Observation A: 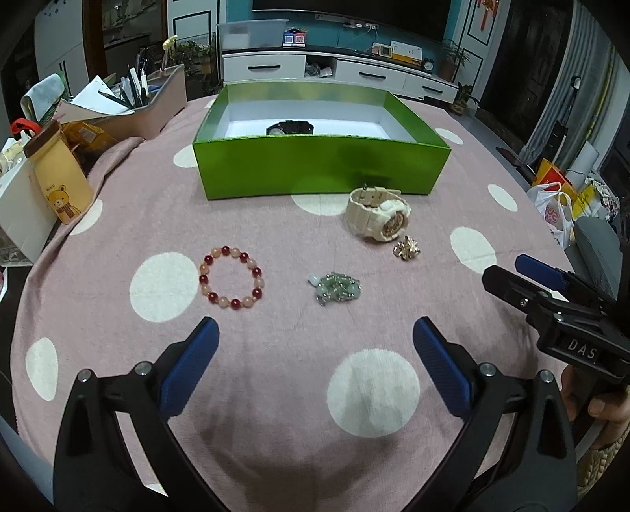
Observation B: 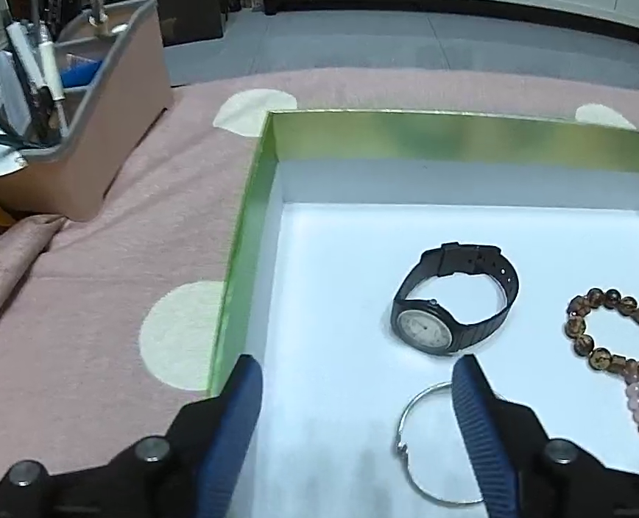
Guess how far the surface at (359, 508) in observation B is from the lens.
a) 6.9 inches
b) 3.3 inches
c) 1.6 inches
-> a
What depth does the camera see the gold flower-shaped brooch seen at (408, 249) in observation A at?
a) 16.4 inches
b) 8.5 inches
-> b
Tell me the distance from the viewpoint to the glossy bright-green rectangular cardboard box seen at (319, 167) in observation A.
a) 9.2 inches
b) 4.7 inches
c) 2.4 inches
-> a
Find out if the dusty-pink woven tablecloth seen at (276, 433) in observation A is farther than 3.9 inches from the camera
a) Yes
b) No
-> a
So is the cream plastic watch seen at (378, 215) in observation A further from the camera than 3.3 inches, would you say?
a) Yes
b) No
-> a
